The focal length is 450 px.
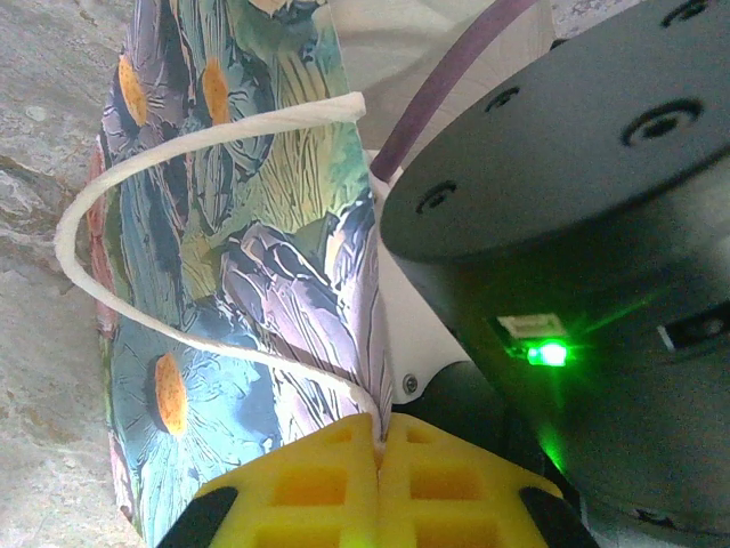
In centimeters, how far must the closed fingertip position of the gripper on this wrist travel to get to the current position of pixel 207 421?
8.3

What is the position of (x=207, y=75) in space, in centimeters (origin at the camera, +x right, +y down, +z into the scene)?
(-4.6, -5.6, 12.5)

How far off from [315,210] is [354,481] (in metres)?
0.054

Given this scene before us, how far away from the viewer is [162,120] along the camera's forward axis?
0.502ft

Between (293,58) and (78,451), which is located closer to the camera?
(293,58)

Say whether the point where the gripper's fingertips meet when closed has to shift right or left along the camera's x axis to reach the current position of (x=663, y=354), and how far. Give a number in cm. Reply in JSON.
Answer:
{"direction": "right", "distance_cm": 2.8}

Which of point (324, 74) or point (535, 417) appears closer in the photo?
point (535, 417)

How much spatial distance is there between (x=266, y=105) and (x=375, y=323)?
0.058m

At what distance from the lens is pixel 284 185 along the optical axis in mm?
102

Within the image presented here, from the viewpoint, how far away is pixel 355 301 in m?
0.089

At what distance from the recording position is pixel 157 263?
0.532 feet

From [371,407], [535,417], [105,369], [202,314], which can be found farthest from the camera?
[105,369]

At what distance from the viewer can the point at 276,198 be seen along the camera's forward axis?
10.5 centimetres

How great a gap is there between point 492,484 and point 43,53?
36.8 cm

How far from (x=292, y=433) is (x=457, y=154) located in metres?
0.084

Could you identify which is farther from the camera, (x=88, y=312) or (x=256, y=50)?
(x=88, y=312)

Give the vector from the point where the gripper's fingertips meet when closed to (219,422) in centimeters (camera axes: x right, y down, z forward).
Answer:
(-5.0, 1.3, 5.2)

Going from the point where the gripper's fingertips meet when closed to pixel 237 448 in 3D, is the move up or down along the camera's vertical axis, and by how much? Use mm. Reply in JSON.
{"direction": "down", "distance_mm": 19}

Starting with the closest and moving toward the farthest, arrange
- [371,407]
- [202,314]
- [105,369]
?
[371,407] < [202,314] < [105,369]

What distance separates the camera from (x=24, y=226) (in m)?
0.268

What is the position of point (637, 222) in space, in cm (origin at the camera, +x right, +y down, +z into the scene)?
(2.2, -0.4, 3.7)

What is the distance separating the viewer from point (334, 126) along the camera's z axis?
0.290 ft

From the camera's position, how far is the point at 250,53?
0.352 ft

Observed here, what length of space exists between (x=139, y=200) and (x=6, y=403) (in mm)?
177

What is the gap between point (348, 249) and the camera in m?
0.089

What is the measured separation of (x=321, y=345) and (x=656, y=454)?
6.4cm

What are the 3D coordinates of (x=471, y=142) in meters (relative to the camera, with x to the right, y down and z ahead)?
(0.015, -0.020, 0.066)
